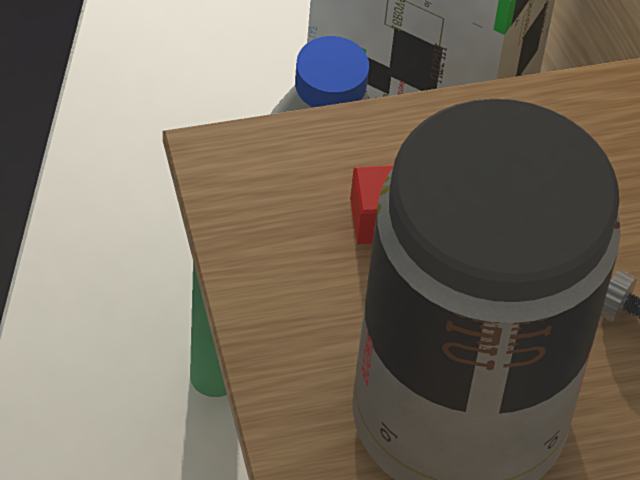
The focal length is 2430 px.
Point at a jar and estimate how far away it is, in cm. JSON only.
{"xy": [484, 293], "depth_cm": 76.3}
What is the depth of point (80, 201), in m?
1.136
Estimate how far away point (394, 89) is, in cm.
110.2
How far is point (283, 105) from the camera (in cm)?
102.2
